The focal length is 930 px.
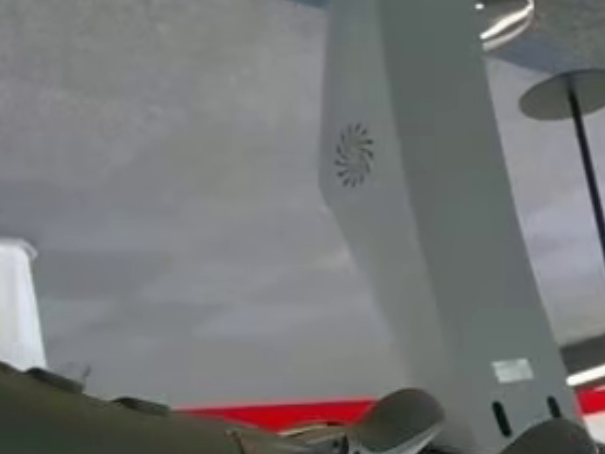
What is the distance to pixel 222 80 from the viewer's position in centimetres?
212.6

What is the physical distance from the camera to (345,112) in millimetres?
1326

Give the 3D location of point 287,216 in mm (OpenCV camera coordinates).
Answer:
(-31, -32, 2929)

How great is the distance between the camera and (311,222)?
118.41 inches

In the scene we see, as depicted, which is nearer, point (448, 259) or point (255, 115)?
point (448, 259)

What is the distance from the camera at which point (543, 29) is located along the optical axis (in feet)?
6.76

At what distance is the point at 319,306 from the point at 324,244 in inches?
29.18

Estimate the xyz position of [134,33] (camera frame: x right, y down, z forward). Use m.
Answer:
(-0.308, -0.373, 1.913)

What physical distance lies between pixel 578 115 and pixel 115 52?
1172 mm

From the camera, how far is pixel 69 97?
212.3 centimetres

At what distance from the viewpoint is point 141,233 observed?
9.495 ft

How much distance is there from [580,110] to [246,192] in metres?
0.96

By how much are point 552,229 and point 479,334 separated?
226.0 centimetres

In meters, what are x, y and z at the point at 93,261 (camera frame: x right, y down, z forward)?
(-0.615, 0.109, 3.066)

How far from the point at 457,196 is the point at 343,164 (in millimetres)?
176

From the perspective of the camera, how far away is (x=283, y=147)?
2.47 meters

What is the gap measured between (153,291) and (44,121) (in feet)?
4.25

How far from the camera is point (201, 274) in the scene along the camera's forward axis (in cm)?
332.4

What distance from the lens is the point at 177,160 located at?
2470mm
